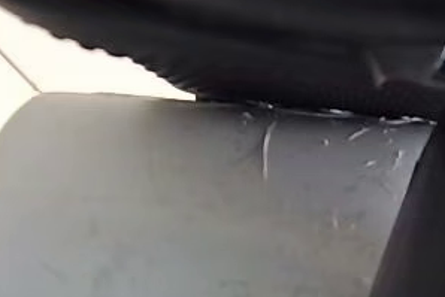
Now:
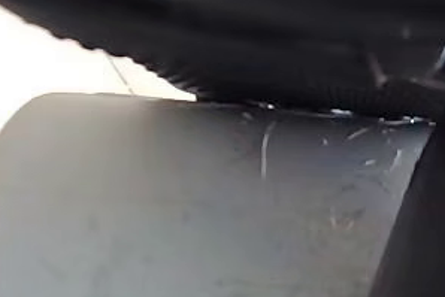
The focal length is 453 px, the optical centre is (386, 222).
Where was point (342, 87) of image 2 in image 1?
on the gripper
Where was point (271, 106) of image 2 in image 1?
on the gripper
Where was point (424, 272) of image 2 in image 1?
on the gripper
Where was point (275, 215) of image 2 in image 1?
moved
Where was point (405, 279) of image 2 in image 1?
on the gripper
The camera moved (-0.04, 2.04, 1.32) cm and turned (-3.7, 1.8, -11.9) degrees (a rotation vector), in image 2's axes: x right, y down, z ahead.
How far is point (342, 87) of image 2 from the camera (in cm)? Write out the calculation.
Same point in image 1: it moves with the camera, so can't triangulate
Estimated depth ≈ 6.8 cm
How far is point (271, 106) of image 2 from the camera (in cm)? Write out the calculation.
Same point in image 1: it moves with the camera, so can't triangulate
Estimated depth ≈ 7.9 cm
